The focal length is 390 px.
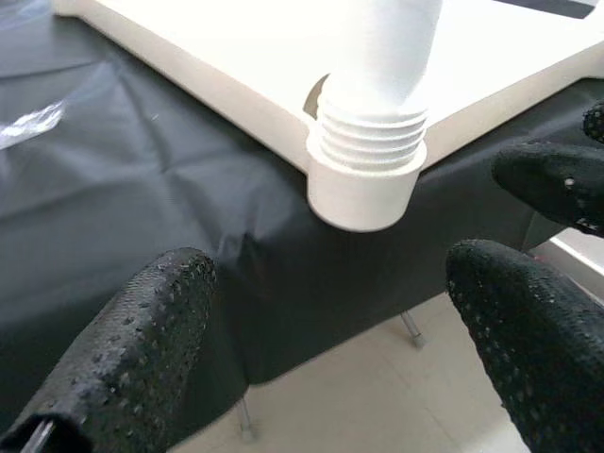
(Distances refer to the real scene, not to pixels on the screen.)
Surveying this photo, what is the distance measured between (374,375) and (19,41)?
2.755 feet

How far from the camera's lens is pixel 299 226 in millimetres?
187

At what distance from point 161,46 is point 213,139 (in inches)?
4.76

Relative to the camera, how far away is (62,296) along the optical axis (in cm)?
14.8

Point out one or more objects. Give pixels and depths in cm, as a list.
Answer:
- socket collar [364, 193]: 18.5 cm

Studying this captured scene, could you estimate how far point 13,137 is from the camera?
227mm

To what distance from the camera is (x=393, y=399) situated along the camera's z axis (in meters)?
0.833

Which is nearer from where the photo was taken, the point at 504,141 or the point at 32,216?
the point at 32,216

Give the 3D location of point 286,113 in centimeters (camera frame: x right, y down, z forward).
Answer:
(-1.1, -6.5, 22.0)

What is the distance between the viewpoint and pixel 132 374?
6.0 centimetres

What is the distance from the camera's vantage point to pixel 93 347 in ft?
0.195

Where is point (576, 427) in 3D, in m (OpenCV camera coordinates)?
(0.043, 0.032, 0.060)

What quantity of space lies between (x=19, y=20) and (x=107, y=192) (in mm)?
334

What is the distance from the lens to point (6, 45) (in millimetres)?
338

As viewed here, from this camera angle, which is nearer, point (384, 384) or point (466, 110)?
point (466, 110)

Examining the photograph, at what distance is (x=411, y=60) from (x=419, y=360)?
2.852 ft

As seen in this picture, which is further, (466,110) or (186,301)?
(466,110)

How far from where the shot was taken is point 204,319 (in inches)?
3.46
